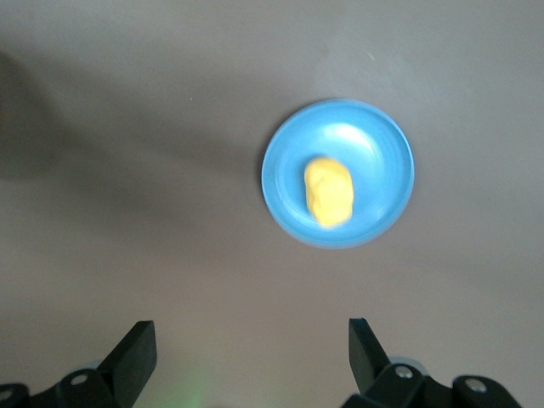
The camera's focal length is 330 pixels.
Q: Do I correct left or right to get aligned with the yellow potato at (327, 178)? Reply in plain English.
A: To grasp the yellow potato at (327, 178), the jaws have to slide right.
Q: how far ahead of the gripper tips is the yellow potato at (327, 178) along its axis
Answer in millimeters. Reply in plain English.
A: To be level with the yellow potato at (327, 178), the gripper must still advance 248 mm.
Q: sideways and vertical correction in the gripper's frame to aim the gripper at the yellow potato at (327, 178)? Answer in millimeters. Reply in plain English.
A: The alignment correction needed for the yellow potato at (327, 178) in the gripper's frame is 79 mm to the right and 64 mm up.
